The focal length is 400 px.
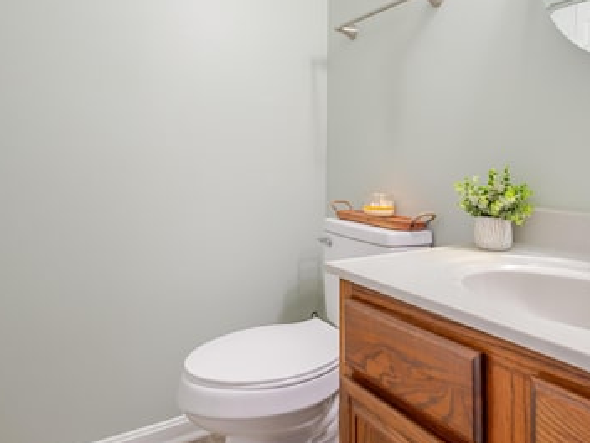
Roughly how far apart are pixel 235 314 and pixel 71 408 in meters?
0.58

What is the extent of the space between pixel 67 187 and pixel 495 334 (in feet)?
4.42

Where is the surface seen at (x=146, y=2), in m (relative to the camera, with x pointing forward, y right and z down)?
(1.44, -0.49, -0.76)

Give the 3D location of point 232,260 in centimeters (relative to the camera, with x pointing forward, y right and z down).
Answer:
(164, -23, 15)

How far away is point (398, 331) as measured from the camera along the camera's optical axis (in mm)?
655

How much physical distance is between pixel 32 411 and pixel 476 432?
1.39m

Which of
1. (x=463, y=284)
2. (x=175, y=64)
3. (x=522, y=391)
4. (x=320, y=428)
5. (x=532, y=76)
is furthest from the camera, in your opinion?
(x=175, y=64)

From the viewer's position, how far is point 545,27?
89 centimetres

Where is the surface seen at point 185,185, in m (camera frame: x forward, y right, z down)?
(1.54, -0.38, -0.14)

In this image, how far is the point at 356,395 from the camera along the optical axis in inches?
30.3

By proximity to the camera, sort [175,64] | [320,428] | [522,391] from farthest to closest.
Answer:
[175,64]
[320,428]
[522,391]

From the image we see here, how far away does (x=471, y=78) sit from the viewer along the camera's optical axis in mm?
1085

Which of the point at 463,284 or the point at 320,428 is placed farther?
the point at 320,428

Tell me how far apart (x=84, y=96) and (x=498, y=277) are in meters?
1.36

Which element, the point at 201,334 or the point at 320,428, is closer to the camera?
the point at 320,428

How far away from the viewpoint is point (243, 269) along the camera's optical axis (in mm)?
1661

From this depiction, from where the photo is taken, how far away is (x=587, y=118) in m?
0.81

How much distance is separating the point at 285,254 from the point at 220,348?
0.61m

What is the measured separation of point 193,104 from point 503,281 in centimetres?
123

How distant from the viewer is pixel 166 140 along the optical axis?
150 centimetres

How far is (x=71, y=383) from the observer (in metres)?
1.43

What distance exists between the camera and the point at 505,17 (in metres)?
0.98

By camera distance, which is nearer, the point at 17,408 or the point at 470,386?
the point at 470,386
